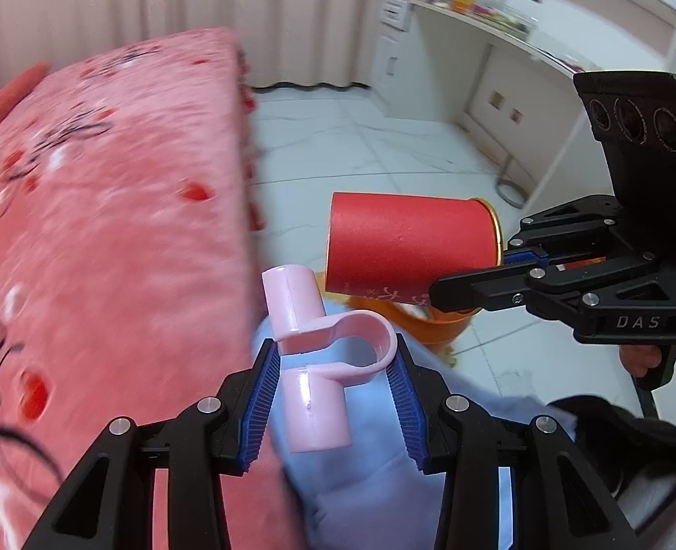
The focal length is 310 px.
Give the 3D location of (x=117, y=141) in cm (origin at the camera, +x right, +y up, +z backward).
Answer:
(-36.1, 22.0, -37.5)

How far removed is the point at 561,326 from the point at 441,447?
3.895 feet

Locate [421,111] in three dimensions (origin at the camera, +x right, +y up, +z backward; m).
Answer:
(0.494, 0.953, -1.572)

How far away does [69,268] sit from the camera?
234mm

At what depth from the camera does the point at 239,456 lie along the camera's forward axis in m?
0.06

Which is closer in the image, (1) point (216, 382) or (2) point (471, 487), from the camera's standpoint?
(2) point (471, 487)

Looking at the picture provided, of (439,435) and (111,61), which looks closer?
(439,435)

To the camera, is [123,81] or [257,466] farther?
[123,81]

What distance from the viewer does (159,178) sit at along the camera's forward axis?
333 millimetres

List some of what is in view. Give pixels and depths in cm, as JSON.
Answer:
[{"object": "pink bed", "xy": [83, 231], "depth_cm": 26.4}]

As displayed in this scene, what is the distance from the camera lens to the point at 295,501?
206mm

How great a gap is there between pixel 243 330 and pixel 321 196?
89.7cm

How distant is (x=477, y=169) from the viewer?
1403 millimetres

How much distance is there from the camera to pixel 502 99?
1.34 m

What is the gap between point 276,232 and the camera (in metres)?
0.98

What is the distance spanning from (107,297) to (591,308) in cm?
33.8

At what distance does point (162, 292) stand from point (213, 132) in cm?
30.2

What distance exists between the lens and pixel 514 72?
1181mm
